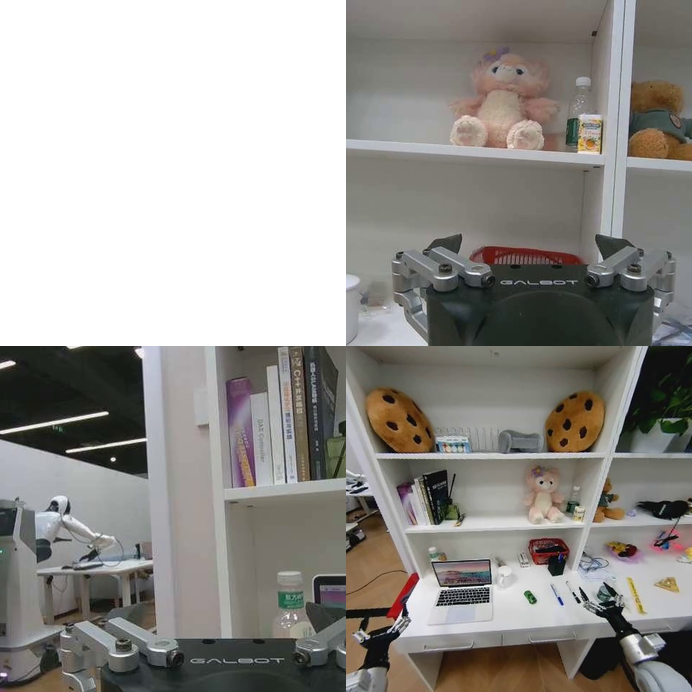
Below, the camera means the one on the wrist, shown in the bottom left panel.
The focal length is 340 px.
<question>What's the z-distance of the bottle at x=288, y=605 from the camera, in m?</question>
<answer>0.52 m.</answer>
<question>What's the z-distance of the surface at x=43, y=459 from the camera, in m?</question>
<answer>4.35 m.</answer>
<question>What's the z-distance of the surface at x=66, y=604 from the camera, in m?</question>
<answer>4.25 m.</answer>
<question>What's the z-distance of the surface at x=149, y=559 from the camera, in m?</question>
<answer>4.37 m.</answer>
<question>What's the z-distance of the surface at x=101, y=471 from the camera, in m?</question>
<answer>5.19 m.</answer>
